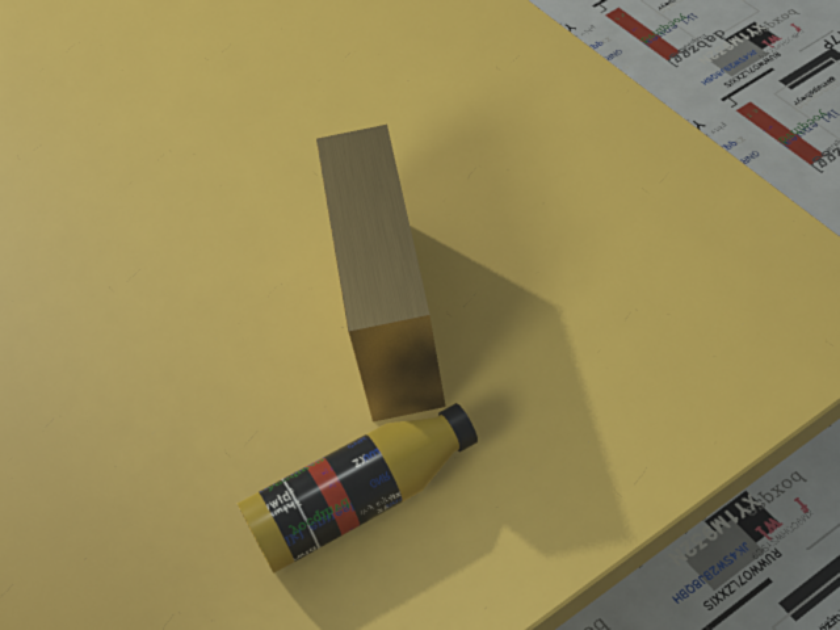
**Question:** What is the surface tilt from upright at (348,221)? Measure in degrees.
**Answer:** 90°

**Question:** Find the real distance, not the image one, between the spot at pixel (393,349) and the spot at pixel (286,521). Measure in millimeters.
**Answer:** 128 millimetres

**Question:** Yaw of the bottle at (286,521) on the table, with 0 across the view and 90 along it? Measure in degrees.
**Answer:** 29°

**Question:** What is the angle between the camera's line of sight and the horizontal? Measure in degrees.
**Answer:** 52°

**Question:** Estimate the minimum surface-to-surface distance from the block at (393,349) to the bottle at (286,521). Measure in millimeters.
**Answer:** 19 millimetres

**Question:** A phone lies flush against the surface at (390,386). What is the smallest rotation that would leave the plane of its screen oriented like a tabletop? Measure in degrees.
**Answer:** 90°

